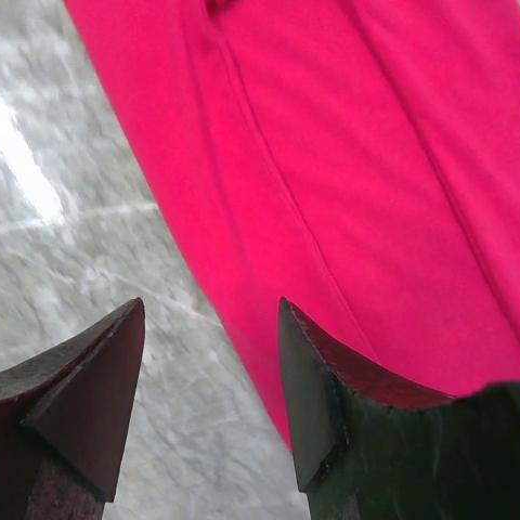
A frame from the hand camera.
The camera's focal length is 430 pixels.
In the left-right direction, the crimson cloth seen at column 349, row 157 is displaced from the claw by 8.0 cm right.
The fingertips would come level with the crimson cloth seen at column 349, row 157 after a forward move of 13.1 cm.
